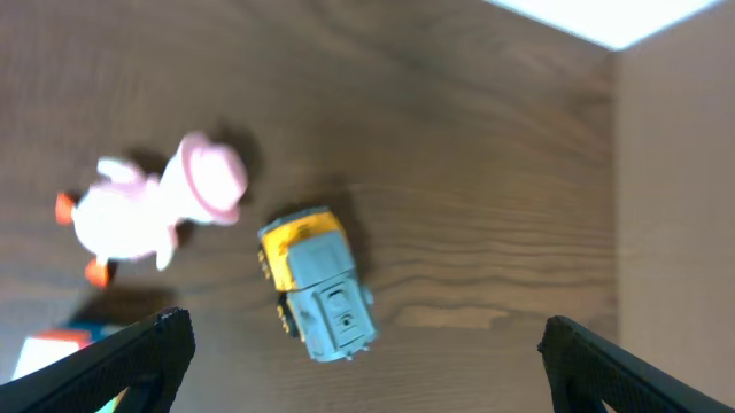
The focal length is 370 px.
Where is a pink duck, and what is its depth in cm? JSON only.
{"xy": [155, 207], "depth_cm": 23.7}
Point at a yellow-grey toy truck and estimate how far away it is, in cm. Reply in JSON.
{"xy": [319, 301], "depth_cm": 23.6}
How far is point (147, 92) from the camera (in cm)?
27.8
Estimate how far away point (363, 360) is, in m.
0.310
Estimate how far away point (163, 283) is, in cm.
26.7
